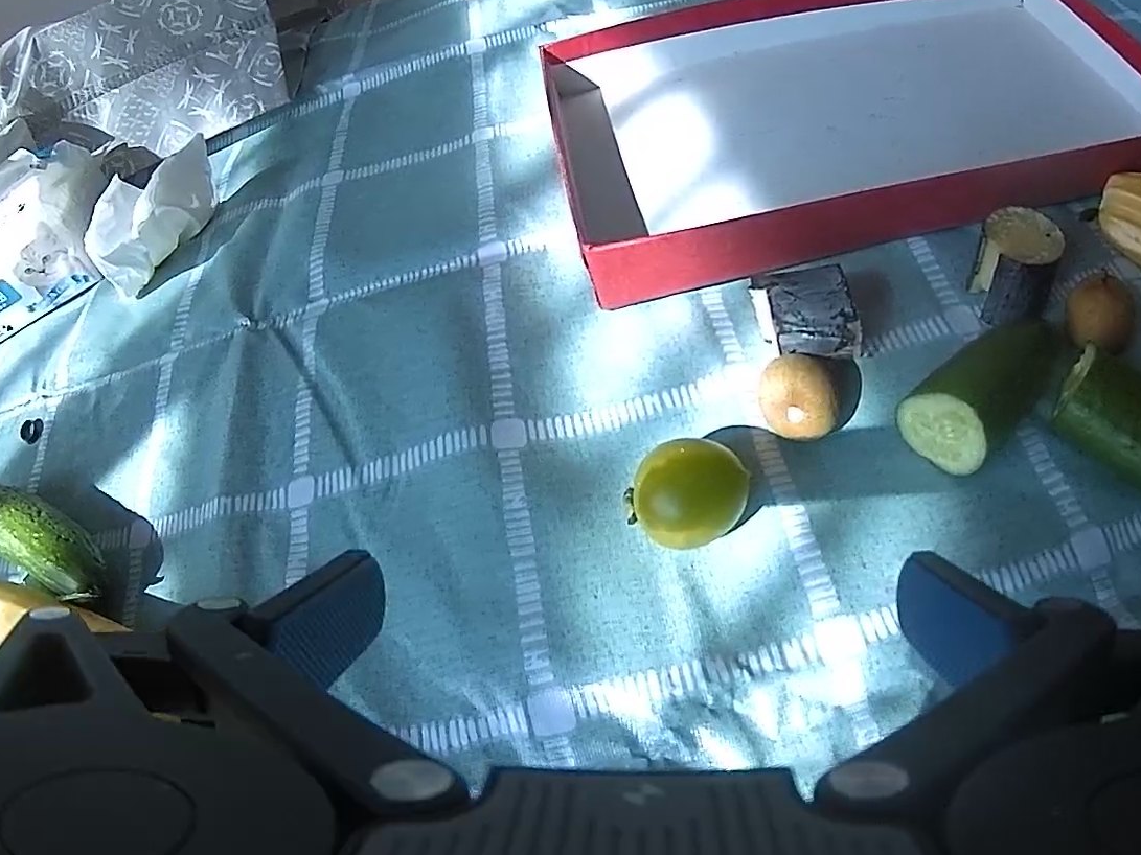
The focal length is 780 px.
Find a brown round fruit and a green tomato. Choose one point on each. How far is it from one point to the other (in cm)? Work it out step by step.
Brown round fruit: pixel (797, 386), depth ≈ 25.2 cm
Green tomato: pixel (686, 494), depth ≈ 23.1 cm
Offset in the image plane ≈ 4.9 cm
Depth offset = 25.2 − 23.1 = 2.1 cm
Total distance = √(offset in the image plane² + depth offset²) = √(4.9² + 2.1²) = 5.3 cm
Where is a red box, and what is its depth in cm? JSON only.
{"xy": [768, 131], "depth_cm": 37.2}
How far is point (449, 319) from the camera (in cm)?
32.3
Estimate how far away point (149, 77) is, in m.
0.441
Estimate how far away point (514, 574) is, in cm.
24.6
